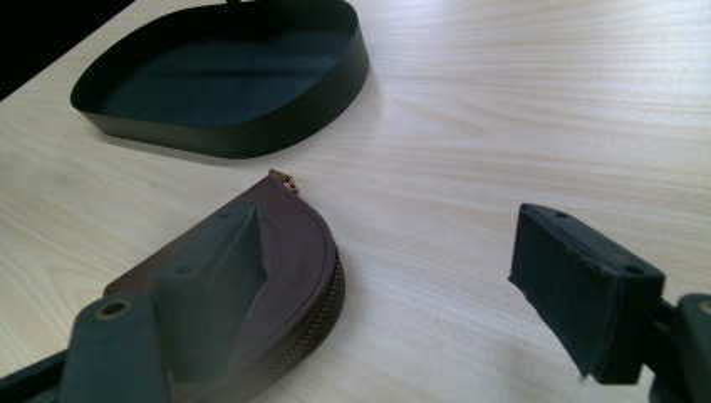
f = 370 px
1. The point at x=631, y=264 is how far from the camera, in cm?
6.7
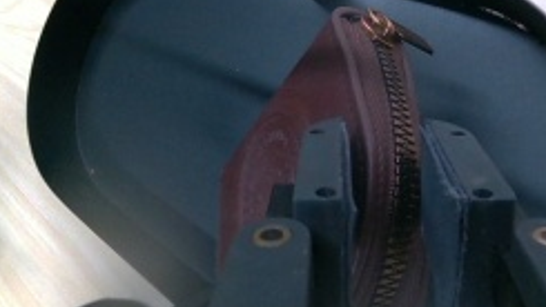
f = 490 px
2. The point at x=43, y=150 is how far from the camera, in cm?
27.9
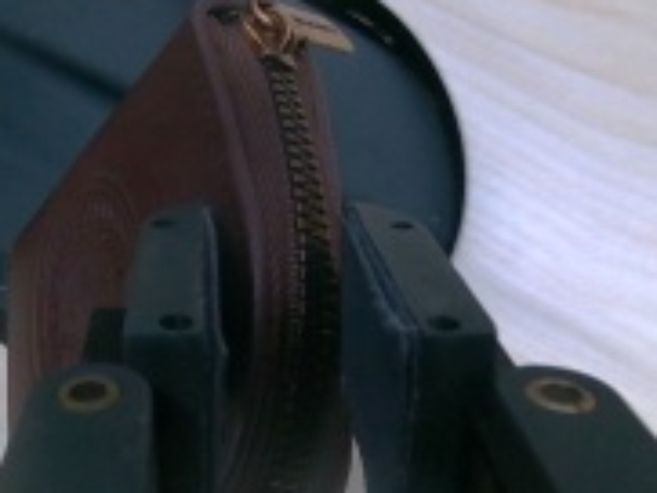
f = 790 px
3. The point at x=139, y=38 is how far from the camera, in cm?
27.2
